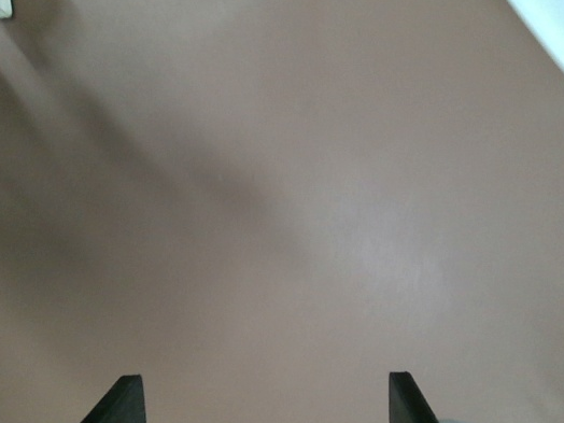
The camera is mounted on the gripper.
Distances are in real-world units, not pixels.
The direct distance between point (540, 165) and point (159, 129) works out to 45 centimeters.
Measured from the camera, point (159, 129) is 50 centimeters away.
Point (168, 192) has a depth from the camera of 50 centimeters.
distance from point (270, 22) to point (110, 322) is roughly 40 centimeters
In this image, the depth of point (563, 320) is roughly 49 centimeters.
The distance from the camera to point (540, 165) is 48 centimeters.
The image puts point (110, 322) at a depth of 51 centimeters.
